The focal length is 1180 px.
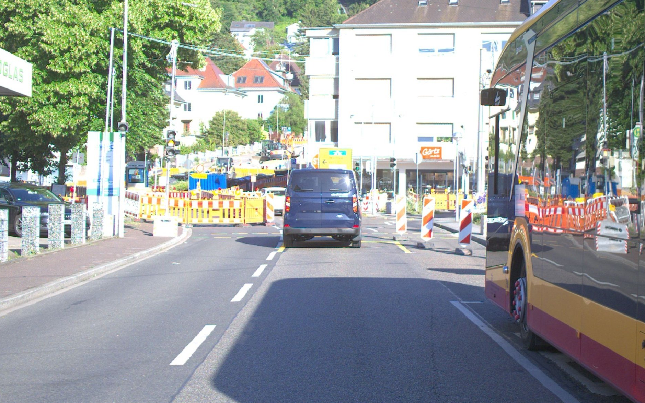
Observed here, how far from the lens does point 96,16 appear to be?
4289 cm

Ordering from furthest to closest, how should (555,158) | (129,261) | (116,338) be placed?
(129,261)
(116,338)
(555,158)

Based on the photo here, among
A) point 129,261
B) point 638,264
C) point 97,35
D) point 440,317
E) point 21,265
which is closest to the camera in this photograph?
point 638,264

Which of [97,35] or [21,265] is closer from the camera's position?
[21,265]

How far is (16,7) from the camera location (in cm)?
4485

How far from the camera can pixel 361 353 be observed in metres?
10.8

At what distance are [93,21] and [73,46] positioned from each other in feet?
3.92

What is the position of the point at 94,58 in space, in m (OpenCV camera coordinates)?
(-8.49, -5.28, 43.72)

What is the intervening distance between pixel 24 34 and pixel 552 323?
127 feet

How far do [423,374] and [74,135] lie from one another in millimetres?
45842

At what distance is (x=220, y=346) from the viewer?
1134 centimetres

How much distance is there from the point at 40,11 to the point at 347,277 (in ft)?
89.2

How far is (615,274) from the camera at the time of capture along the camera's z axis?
762 centimetres

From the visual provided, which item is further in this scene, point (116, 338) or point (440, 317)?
point (440, 317)

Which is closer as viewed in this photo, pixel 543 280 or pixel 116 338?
pixel 543 280

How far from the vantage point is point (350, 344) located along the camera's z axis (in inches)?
452

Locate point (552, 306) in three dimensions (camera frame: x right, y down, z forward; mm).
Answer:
(1918, 870, 9794)

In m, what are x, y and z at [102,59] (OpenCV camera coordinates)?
(-8.21, -5.27, 43.76)

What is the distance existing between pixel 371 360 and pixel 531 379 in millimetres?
1711

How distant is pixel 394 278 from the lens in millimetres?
19795

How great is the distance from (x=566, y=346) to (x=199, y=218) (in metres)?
36.2

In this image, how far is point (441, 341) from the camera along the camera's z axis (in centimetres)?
1174

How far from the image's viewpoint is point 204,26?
147ft
